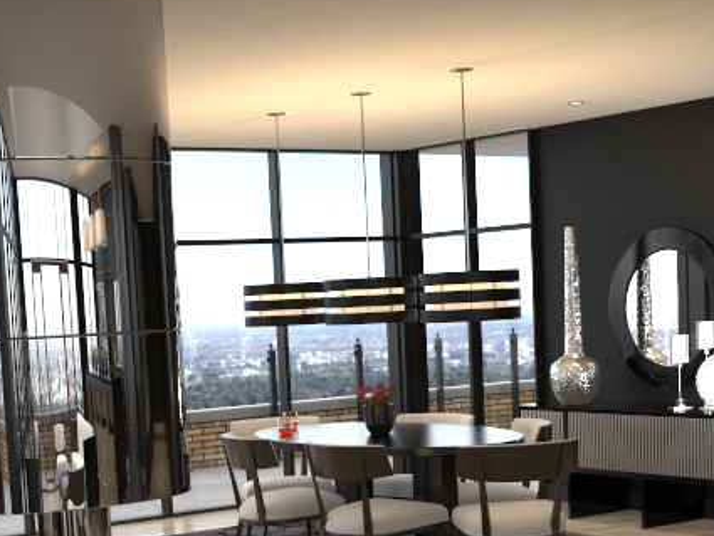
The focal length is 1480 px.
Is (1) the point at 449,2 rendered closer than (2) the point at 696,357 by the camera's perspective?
Yes

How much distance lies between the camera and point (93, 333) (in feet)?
16.5

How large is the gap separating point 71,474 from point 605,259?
6211mm

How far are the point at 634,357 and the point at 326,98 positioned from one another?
9.74 feet

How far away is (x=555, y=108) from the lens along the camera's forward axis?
997cm

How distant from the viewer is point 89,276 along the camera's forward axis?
5.04m

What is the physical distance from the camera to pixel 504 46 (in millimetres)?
7368

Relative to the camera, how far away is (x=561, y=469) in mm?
7438

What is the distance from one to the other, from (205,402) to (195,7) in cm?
558

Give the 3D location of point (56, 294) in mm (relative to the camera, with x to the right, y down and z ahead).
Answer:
(-1010, 92, 4992)

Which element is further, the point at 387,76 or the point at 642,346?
the point at 642,346

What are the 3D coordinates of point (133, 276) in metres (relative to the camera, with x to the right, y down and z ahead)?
(-0.77, 0.03, 5.15)

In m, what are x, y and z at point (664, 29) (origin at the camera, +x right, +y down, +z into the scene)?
(1.43, -1.09, 7.13)

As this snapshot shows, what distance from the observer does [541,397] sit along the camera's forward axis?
11.0m

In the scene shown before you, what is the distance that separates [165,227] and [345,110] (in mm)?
4307

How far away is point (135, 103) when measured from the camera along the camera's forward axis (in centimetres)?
520

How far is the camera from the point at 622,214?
34.1ft

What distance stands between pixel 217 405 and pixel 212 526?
1.18 metres

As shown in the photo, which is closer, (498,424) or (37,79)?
(37,79)

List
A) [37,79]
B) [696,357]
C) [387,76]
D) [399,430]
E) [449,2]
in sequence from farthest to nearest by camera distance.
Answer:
1. [696,357]
2. [399,430]
3. [387,76]
4. [449,2]
5. [37,79]

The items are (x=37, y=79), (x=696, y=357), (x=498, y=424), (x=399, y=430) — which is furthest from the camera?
(x=498, y=424)

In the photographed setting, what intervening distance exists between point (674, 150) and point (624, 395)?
67.3 inches

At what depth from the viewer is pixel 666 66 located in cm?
832
